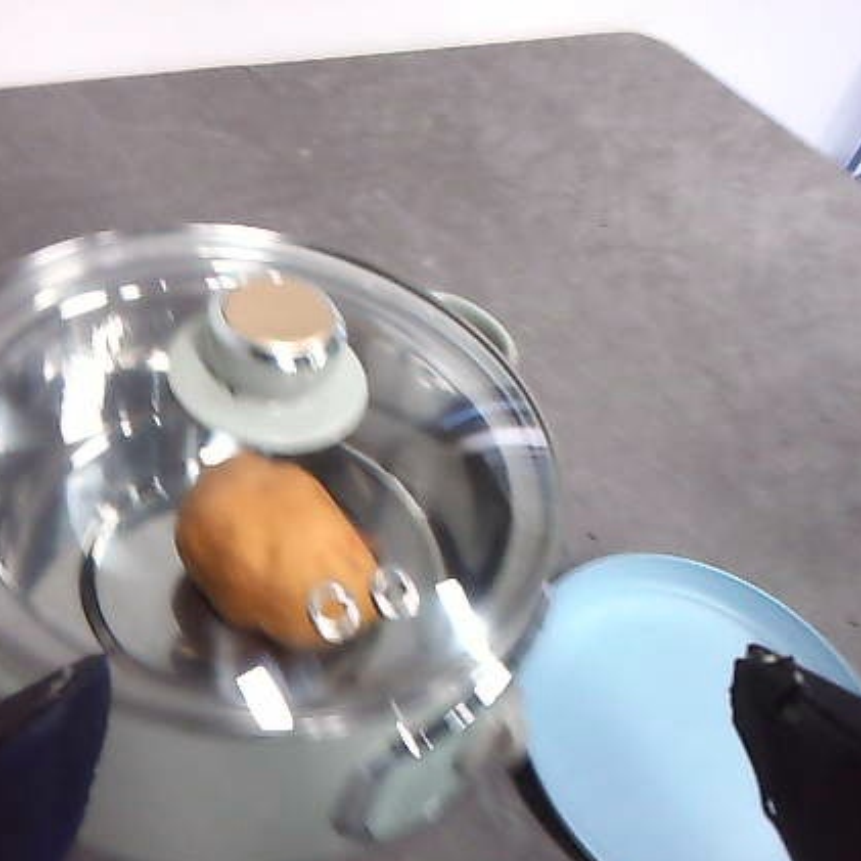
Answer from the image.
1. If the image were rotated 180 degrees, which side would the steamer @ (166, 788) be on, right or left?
right
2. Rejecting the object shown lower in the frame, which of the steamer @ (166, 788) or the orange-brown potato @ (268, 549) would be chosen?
the orange-brown potato
